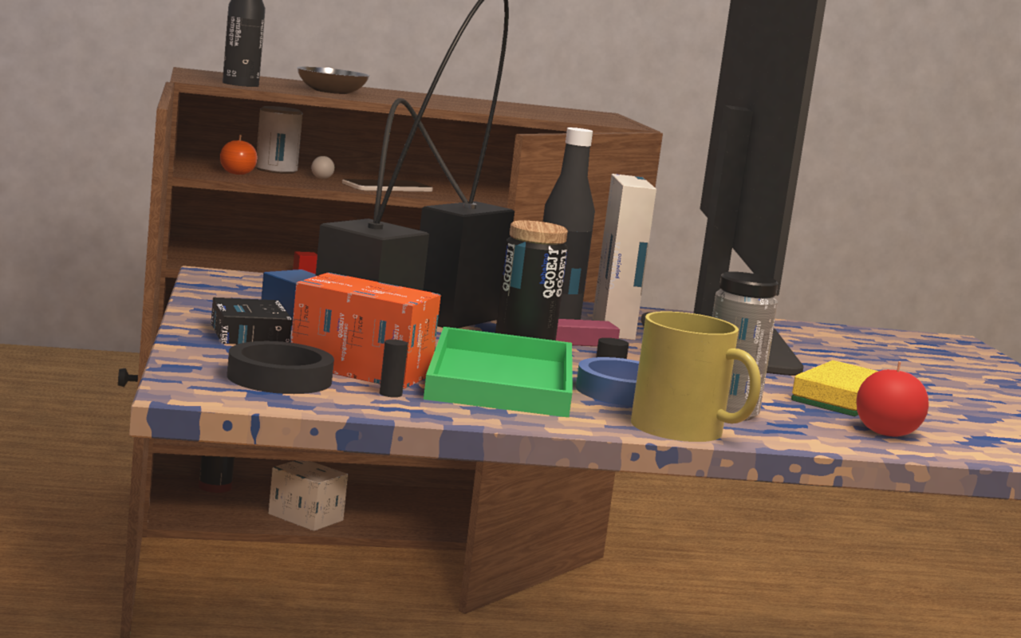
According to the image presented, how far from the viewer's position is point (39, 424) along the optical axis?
3.20 m

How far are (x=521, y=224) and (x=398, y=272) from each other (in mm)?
153

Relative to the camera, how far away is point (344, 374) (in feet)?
4.94

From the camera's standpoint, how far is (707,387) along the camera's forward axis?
1.42 meters

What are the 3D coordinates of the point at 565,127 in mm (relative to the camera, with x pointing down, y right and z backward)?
(-327, 93, -2643)

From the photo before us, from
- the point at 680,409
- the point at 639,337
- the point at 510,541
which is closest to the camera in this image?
the point at 680,409

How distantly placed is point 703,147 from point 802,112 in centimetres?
250.1

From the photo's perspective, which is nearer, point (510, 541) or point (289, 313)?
point (289, 313)

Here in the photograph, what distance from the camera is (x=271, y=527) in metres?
2.75

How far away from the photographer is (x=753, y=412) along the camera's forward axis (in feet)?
4.99

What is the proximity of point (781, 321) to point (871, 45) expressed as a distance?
2175 millimetres

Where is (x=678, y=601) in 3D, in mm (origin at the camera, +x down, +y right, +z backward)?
(489, 290, -2679)

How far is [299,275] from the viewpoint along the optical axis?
1.71 m

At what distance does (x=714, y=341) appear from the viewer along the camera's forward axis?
1412mm

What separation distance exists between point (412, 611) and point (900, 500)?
1348 millimetres

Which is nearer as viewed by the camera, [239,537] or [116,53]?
[239,537]

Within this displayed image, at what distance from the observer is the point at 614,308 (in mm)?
1804
